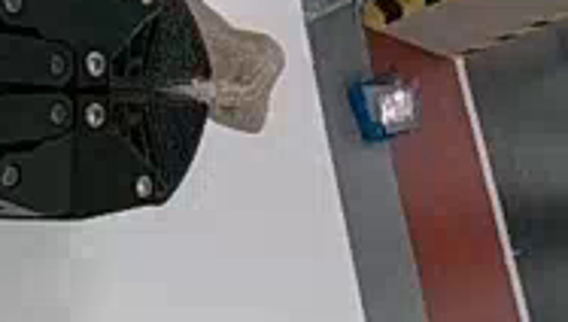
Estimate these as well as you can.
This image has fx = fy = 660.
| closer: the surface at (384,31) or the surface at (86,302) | The surface at (86,302) |
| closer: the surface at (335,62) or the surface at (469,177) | The surface at (335,62) |
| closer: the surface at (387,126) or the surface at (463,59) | The surface at (387,126) |
